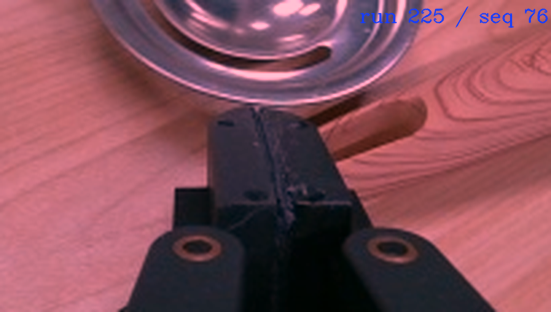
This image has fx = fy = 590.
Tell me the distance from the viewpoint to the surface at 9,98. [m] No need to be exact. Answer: 0.11 m
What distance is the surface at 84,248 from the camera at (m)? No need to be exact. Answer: 0.10 m
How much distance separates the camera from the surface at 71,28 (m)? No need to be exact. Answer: 0.12 m
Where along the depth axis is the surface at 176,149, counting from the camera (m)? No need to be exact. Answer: 0.11 m
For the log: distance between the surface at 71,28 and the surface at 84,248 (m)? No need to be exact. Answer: 0.05 m
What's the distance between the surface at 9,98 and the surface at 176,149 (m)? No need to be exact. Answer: 0.03 m
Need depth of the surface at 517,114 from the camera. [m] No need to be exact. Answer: 0.12 m
